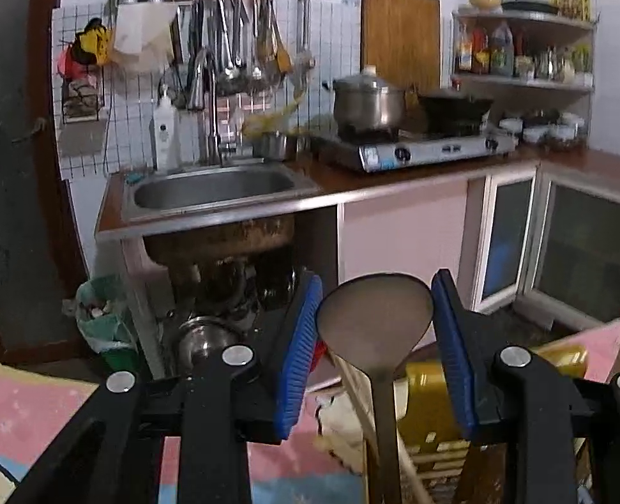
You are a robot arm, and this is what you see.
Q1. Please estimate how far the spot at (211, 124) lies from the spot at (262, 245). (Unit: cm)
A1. Best guess: 51.5 cm.

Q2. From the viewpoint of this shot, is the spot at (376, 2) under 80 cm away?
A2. no

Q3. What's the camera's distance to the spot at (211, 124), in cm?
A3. 128.1 cm or so.

